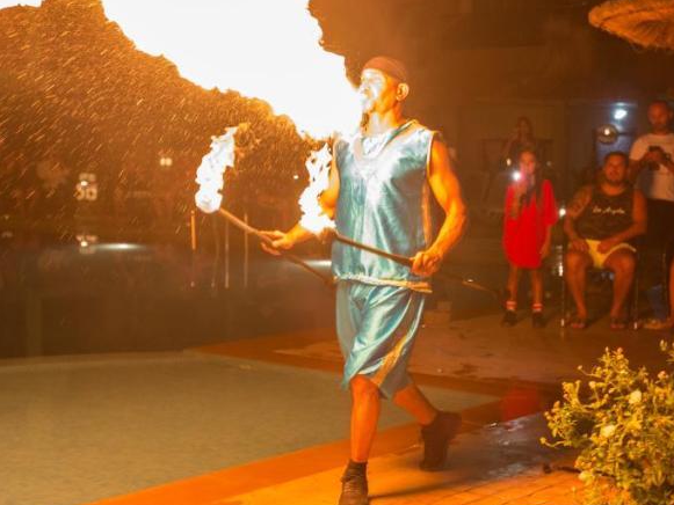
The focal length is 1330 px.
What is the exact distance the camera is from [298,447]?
7833 mm

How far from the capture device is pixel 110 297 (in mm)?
16296

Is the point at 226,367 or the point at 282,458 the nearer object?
the point at 282,458

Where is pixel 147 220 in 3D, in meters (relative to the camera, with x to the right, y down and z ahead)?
(-4.46, -0.76, 31.43)

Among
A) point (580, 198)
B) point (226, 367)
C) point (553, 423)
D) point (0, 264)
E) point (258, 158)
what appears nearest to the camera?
point (553, 423)

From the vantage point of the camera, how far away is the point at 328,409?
901cm

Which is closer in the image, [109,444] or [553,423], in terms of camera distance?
[553,423]

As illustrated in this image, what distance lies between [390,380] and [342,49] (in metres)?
32.9

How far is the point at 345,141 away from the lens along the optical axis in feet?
21.5

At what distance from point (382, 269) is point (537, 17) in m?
32.5

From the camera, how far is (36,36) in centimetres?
3763

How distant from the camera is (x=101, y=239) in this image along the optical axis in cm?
2791

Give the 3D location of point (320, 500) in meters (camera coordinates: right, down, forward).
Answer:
(-0.08, 1.17, 6.33)

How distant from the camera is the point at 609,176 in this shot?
12416 millimetres

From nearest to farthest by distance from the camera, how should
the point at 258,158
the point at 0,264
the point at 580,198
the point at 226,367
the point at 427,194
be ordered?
the point at 427,194 < the point at 226,367 < the point at 580,198 < the point at 0,264 < the point at 258,158

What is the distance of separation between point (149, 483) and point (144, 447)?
2.72 feet

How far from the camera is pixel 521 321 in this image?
12.8m

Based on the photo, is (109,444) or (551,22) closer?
(109,444)

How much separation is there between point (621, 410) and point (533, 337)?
6902 millimetres

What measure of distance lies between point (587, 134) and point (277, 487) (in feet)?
101

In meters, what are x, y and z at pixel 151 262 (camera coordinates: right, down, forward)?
(-3.02, 0.16, 21.71)

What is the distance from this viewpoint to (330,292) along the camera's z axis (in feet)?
58.8

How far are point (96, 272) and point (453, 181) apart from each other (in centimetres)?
1375
